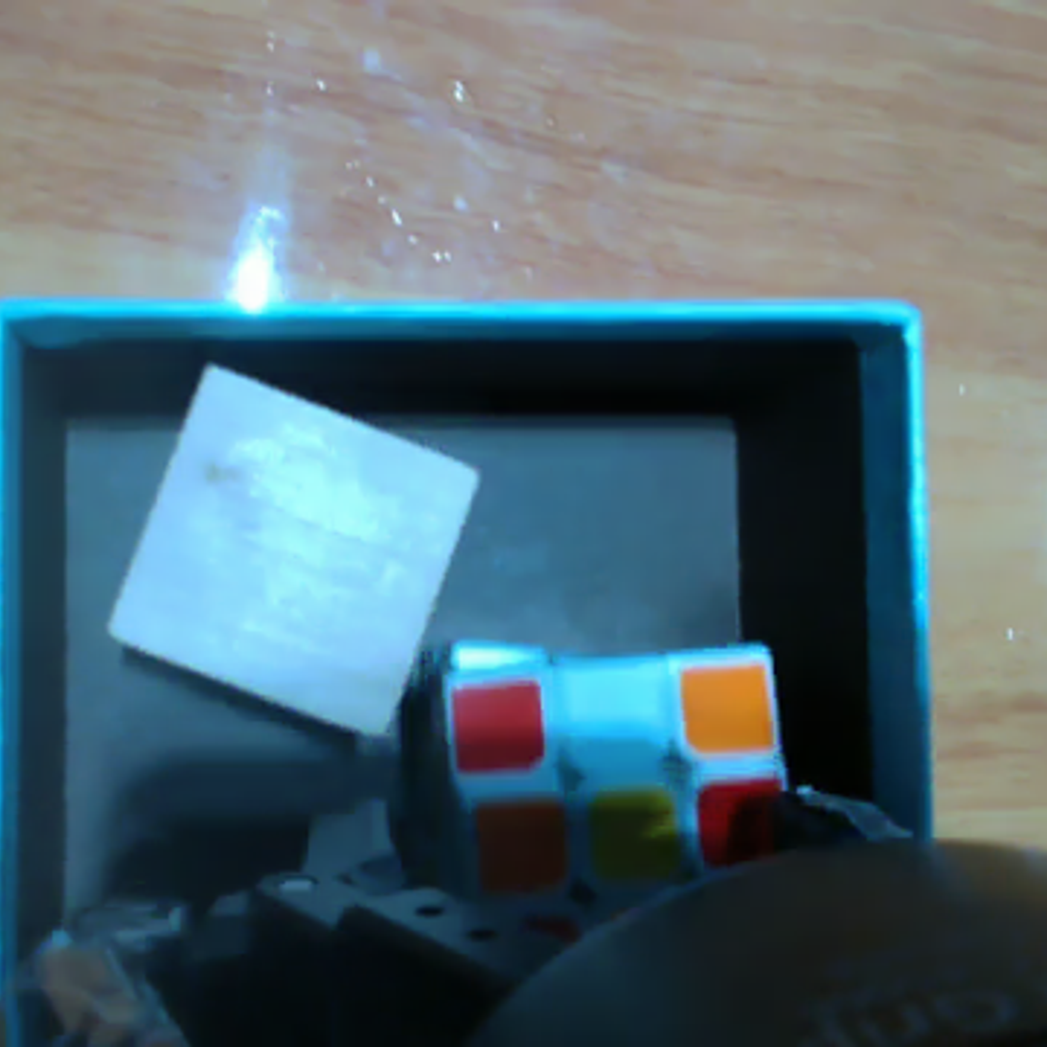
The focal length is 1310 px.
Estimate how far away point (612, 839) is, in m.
0.19
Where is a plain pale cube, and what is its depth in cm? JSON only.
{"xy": [309, 513], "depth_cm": 21.0}
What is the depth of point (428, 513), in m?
0.21
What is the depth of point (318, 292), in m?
0.27
